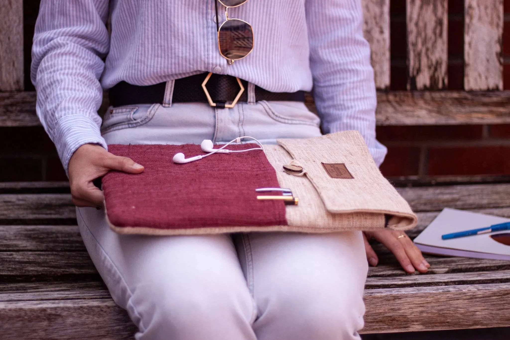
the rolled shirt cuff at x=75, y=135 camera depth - 92.2 cm.
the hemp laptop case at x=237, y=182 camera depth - 85.1 cm.
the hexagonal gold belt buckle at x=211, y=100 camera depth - 100.6 cm.
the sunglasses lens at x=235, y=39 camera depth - 99.3 cm.
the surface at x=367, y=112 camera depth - 112.2 cm.
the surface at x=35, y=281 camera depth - 96.6 cm.
